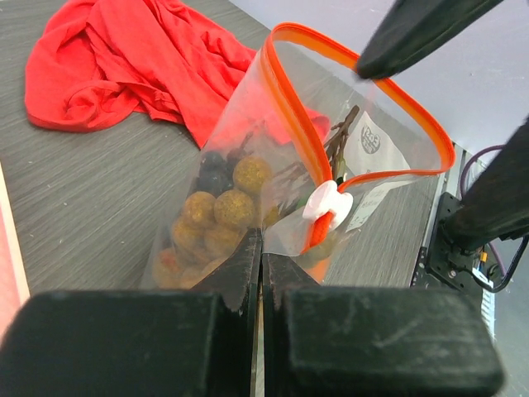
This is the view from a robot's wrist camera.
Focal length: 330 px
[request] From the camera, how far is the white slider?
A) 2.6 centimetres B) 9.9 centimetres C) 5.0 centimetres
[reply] B) 9.9 centimetres
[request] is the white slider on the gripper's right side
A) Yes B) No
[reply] A) Yes
